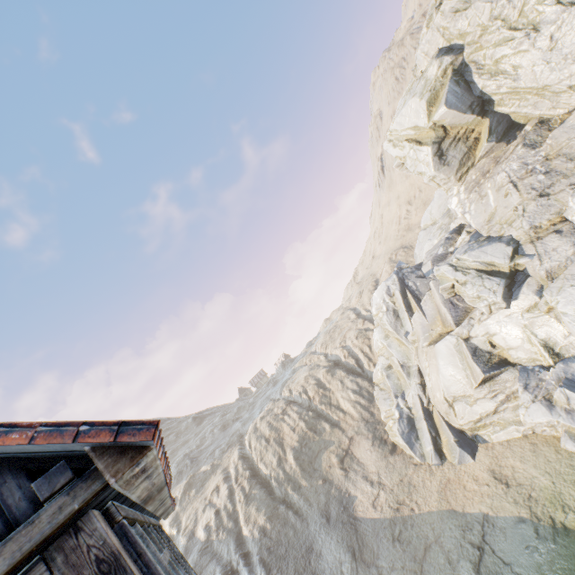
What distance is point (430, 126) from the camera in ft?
76.3

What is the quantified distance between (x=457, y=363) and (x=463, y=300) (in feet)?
15.5

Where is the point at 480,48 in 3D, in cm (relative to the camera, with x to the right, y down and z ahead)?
(1313, -1626, 1959)

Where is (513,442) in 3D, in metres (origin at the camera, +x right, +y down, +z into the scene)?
(12.99, 8.91, 16.53)

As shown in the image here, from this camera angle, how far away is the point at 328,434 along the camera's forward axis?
30.3 metres

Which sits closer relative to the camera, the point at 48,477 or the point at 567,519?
the point at 48,477

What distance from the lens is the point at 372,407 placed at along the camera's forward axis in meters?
28.8

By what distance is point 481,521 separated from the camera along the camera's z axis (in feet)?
49.0

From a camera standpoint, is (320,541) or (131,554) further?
(320,541)

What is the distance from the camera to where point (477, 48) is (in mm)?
19734

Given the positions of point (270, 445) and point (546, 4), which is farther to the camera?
point (270, 445)

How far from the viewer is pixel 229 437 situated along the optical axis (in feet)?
164

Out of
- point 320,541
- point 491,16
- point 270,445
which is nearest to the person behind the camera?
point 491,16

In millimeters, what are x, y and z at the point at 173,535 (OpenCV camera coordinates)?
(-13268, 28895, 33562)

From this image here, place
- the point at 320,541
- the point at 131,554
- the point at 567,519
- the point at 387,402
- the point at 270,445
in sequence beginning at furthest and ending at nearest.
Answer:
the point at 270,445 → the point at 387,402 → the point at 320,541 → the point at 567,519 → the point at 131,554

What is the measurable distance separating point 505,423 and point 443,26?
27.7m

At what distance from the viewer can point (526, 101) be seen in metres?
19.1

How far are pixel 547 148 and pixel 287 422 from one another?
35698 millimetres

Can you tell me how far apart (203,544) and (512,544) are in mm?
26839

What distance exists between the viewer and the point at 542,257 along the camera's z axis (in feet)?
56.2

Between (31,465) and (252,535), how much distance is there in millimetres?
30720

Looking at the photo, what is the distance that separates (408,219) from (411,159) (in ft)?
85.2

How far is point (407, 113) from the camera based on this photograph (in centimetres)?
2488
